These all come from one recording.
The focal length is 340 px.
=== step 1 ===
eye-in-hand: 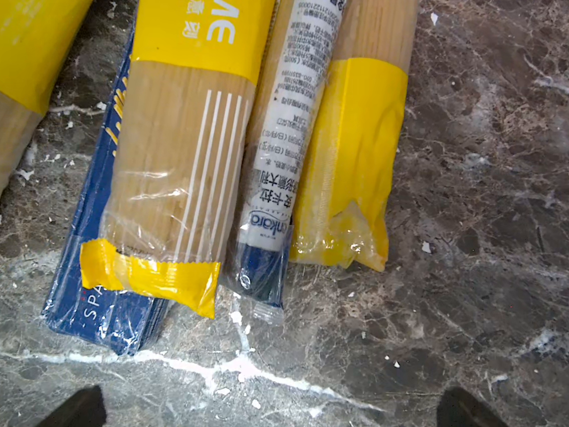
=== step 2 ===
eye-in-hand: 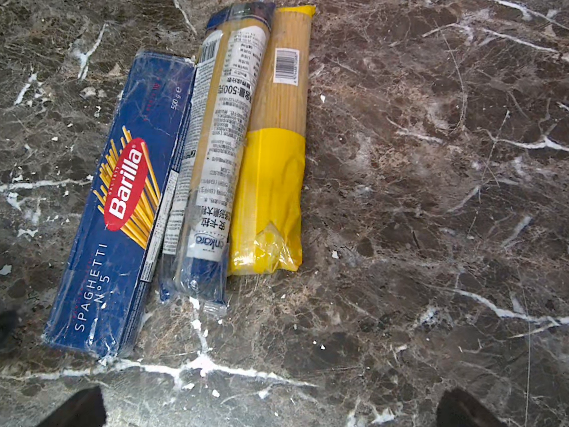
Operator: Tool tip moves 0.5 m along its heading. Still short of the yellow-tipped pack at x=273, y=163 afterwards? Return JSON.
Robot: {"value": false}
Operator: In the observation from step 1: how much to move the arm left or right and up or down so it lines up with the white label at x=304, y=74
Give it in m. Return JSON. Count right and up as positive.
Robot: {"right_m": 0.024, "up_m": 0.066}
